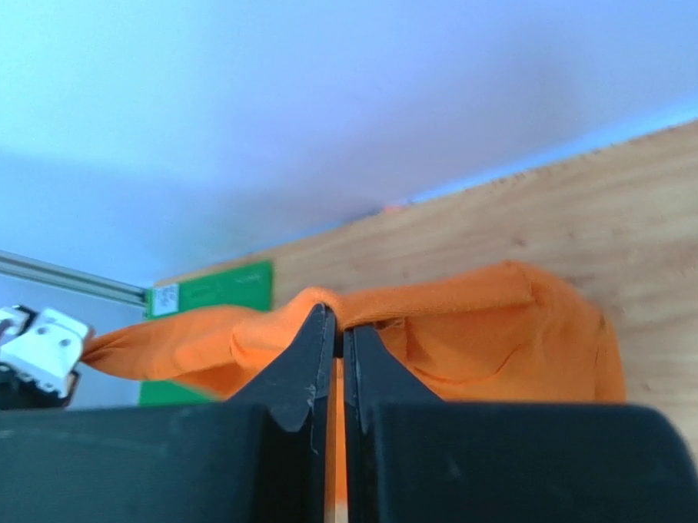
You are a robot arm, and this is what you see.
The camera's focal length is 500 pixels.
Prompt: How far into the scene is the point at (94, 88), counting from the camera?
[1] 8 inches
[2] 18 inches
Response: [2] 18 inches

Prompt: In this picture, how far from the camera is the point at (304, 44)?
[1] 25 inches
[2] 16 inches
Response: [2] 16 inches

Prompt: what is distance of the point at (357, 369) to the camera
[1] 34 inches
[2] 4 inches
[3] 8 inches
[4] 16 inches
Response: [2] 4 inches

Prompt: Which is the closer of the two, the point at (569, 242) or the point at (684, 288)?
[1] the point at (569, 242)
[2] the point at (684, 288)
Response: [2] the point at (684, 288)

